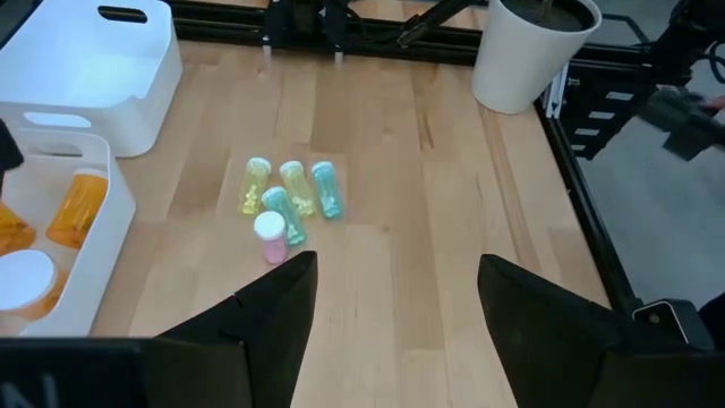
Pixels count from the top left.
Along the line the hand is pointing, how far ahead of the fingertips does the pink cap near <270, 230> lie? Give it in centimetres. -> 19.7 centimetres
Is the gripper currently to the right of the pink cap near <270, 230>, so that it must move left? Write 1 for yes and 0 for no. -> 1
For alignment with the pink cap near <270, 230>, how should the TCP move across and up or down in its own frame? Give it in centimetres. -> left: 9.4 centimetres; down: 7.2 centimetres
